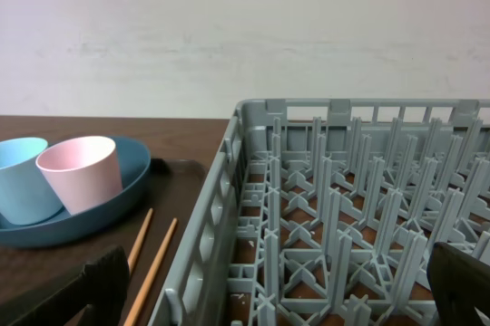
Q1. Using the pinkish-white cup at (74, 155) as the origin, is the plate at (64, 227) up or down along the image's vertical axis?
A1. Down

Q2. Where the pinkish-white cup at (74, 155) currently is, that's where the light blue cup at (25, 202) should go; what's the move in the camera's left/right, up/down and forward/back directions?
A2. 1.6 inches right, 2.0 inches up, 0.8 inches forward

Q3. in the photo, which way should the gripper shift sideways to get out of the way of the plate at (64, 227)?
A3. Right

Q4. Would a 20 inches forward shift leave the gripper's fingertips beyond the plate at (64, 227)?
A4. Yes

